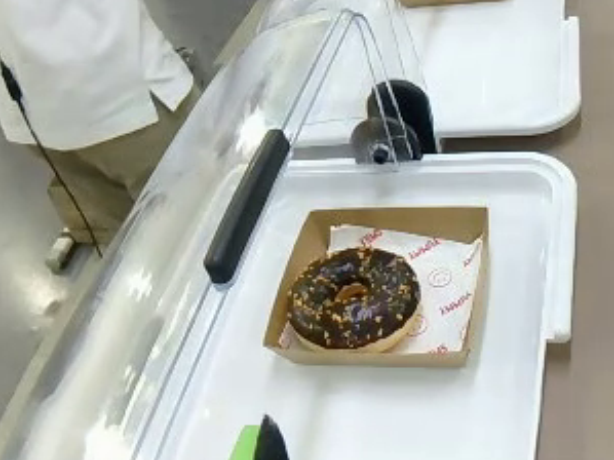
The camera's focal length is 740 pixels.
pixel [339, 31] depth value: 476 millimetres.
pixel [389, 249] depth value: 550 millimetres.
pixel [325, 417] depth value: 481 millimetres.
pixel [77, 99] depth value: 1082 millimetres.
pixel [506, 140] depth value: 622 millimetres.
pixel [578, 362] depth value: 457 millimetres.
depth reading for pixel [545, 95]: 641 millimetres.
Euclidean distance pixel [339, 31] to pixel [77, 99]: 713 millimetres.
